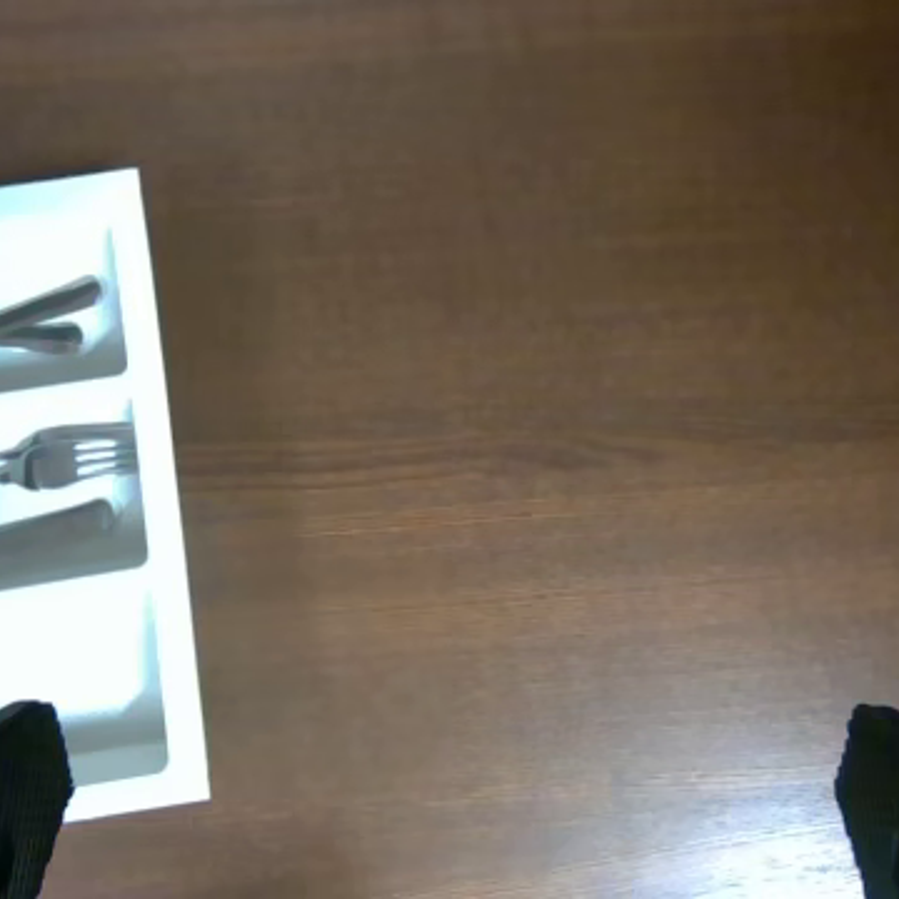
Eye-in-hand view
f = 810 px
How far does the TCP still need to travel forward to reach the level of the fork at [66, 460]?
34.2 cm or so.
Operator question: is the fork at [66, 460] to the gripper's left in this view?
yep
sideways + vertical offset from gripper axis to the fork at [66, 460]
It's 21.8 cm to the left and 12.7 cm down in the gripper's frame.
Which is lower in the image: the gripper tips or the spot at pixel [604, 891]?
The spot at pixel [604, 891] is lower in the image.
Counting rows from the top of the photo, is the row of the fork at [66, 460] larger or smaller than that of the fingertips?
The row number is smaller for the fork at [66, 460].
